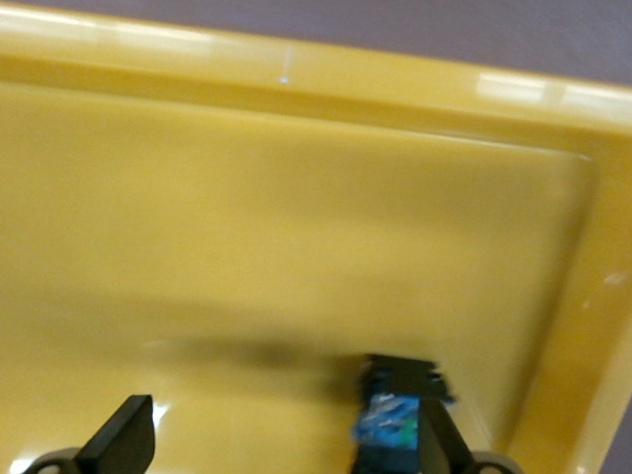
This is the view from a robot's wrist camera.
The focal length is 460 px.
**If I'm looking through this camera, how far away is the yellow tray @ 235,195?
(A) 6.9 in (B) 13.7 in (C) 3.5 in**
(A) 6.9 in

**How far is the surface at 352,299 from where the picture was taken?
(A) 15.9 in (B) 11.0 in (C) 7.6 in**
(C) 7.6 in

**Between the surface at 11,248 and the surface at 67,433, which is nearer the lens?
(A) the surface at 67,433 (B) the surface at 11,248**
(B) the surface at 11,248

**depth from camera for the surface at 41,262
(A) 10.6 in (B) 7.2 in (C) 15.8 in**
(B) 7.2 in

**need distance the yellow tray @ 235,195 to the surface at 67,433
(A) 5.5 in (B) 26.0 in (C) 12.0 in (D) 2.5 in**
(A) 5.5 in

